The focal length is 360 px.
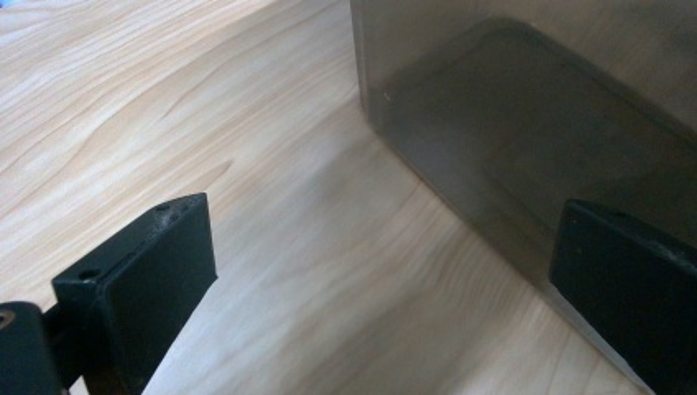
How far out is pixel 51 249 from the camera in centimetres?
15.2

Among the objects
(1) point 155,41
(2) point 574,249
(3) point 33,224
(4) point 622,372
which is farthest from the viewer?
(1) point 155,41

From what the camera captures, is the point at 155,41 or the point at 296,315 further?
the point at 155,41

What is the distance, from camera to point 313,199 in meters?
0.162

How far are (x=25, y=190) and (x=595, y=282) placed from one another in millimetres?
222

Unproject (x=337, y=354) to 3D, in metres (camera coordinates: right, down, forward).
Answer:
(-0.004, 0.059, 0.134)

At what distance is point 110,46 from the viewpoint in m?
0.205

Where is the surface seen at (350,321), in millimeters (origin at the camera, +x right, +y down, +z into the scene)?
(1, 48, 139)

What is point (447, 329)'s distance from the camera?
137 mm

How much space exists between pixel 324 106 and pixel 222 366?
0.127 metres

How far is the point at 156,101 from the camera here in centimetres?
18.7

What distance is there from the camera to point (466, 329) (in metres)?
0.137

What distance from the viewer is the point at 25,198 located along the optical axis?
16.3 cm

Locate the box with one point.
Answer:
[528, 139]

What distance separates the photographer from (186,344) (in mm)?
135

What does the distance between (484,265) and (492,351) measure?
0.108 ft

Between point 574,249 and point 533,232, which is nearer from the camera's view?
point 574,249

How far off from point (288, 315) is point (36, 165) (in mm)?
144
